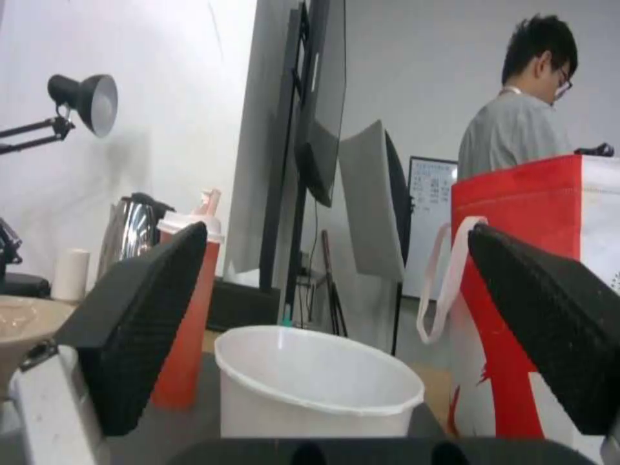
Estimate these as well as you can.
Roughly how much farther back than the point at x=11, y=258 is the point at x=504, y=110? Use centimetres. Round it. Spell it out.
Answer: twenty-six centimetres
How far from the camera would you say the white bowl at x=317, y=381 is? Use centimetres. Round it. Spell it out.
Answer: forty-three centimetres
please estimate depth for the point at x=336, y=278
Use centimetres. Round it. Spell it out.
Answer: three hundred thirty-five centimetres
